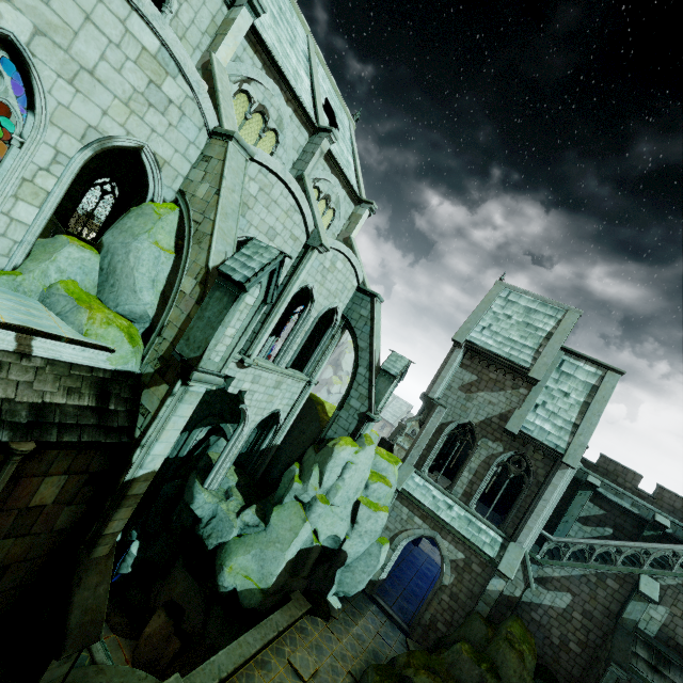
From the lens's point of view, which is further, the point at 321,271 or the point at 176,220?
the point at 321,271

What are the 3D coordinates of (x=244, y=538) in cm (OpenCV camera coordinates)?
(-462, 942, 1634)

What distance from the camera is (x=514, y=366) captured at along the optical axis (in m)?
20.3

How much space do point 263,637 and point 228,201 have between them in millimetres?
15689

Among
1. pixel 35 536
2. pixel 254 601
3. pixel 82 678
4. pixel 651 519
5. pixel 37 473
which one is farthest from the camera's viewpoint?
pixel 651 519

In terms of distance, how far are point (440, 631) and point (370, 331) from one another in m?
16.5

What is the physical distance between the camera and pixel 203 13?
11609mm

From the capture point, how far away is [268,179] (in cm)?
1263

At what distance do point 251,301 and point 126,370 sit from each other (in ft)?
11.6

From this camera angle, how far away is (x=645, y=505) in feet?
61.3

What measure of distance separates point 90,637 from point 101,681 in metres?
2.88

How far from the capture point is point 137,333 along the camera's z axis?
9.02 metres

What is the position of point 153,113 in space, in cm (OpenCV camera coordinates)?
(-496, -600, 900)

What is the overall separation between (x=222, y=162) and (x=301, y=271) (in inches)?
241

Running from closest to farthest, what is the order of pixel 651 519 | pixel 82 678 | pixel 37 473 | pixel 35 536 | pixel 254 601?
pixel 37 473, pixel 35 536, pixel 82 678, pixel 254 601, pixel 651 519

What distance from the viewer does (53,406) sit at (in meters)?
7.01

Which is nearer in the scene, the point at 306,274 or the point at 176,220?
the point at 176,220

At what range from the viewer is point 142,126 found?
8.95 metres

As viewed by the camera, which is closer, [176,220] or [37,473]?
[37,473]

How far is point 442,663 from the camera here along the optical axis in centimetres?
1502

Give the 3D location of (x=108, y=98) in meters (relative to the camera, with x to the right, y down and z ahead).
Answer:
(-5.60, -5.83, 8.20)

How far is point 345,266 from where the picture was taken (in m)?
18.6

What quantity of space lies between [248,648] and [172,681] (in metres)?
3.15
